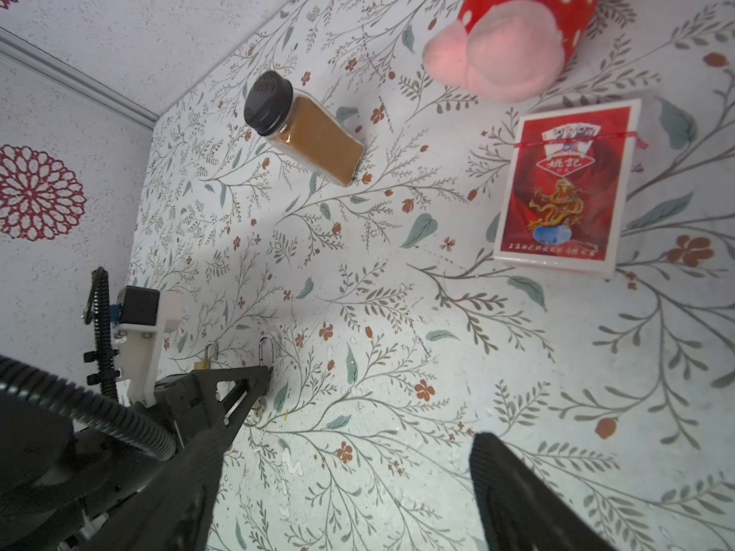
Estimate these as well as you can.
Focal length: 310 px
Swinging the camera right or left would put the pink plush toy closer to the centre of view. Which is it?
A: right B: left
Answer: A
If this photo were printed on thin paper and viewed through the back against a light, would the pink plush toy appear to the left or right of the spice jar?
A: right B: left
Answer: B
